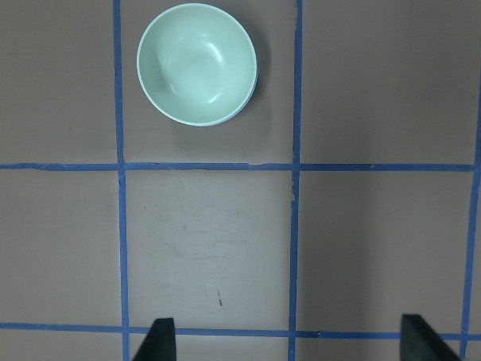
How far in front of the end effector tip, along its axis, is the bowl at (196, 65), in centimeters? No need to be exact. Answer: 35cm
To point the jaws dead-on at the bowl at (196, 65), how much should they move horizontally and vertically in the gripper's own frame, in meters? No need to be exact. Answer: Left: 0.09m and up: 0.19m
